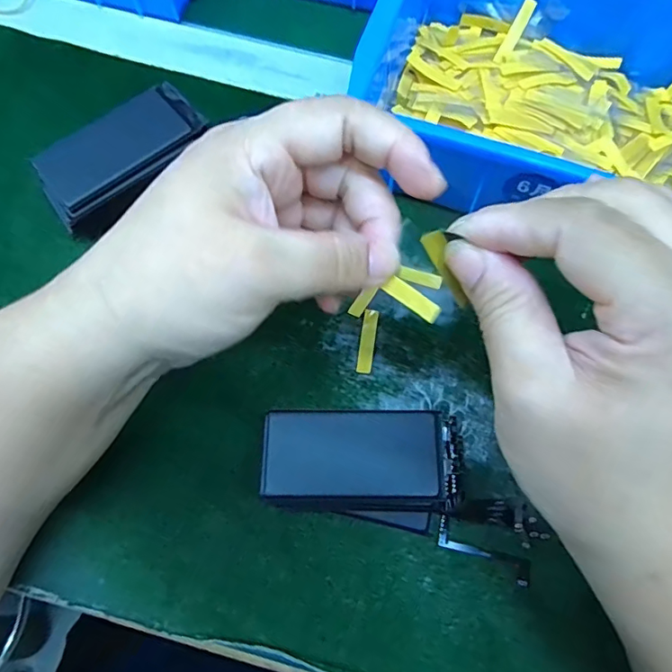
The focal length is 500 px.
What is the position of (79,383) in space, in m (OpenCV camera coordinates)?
(-0.080, 0.015, 0.160)

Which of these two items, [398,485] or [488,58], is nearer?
[398,485]

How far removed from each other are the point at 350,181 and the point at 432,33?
18.9cm

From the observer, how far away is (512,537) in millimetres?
226

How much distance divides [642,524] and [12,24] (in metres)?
0.445

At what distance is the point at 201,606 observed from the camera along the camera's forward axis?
0.723 ft

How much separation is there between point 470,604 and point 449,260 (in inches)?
6.25

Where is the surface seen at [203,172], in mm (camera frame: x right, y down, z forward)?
(-39, -48, 151)

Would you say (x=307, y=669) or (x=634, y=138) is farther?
(x=634, y=138)

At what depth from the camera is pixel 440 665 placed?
0.687ft

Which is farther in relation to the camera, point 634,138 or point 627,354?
point 634,138

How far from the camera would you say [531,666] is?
210mm

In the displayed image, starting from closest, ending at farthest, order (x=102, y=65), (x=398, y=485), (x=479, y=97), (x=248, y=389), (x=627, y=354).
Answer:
(x=627, y=354) < (x=398, y=485) < (x=248, y=389) < (x=479, y=97) < (x=102, y=65)

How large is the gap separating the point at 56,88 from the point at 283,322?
0.215 m

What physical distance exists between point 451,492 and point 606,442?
10.1 centimetres

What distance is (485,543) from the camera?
22.6cm

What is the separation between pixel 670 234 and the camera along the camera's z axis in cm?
12.3

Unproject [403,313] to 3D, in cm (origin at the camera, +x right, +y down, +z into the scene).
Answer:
(3.7, -1.2, 26.8)

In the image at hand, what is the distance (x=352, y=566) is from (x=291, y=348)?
110 millimetres

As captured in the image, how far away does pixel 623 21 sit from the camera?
0.284 meters

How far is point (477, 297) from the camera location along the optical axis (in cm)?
15.2

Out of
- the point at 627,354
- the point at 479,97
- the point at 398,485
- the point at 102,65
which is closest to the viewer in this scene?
the point at 627,354

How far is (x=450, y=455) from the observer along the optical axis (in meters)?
0.213
